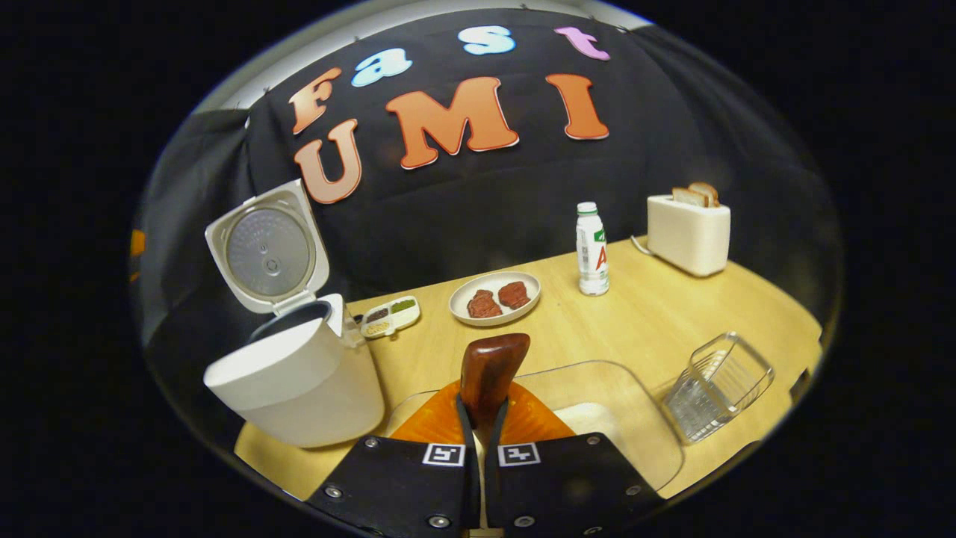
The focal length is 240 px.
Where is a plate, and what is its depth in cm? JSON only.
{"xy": [489, 282], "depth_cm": 59.6}
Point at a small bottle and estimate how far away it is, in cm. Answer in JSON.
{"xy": [592, 241], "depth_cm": 39.3}
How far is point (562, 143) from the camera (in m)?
0.594
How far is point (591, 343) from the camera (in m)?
0.320
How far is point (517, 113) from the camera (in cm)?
55.6
